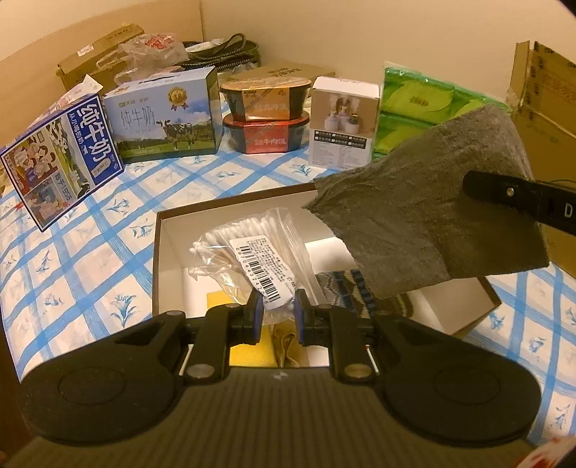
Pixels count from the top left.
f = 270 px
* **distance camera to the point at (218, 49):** 42 inches
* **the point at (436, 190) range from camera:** 6 inches
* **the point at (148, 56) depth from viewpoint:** 31 inches
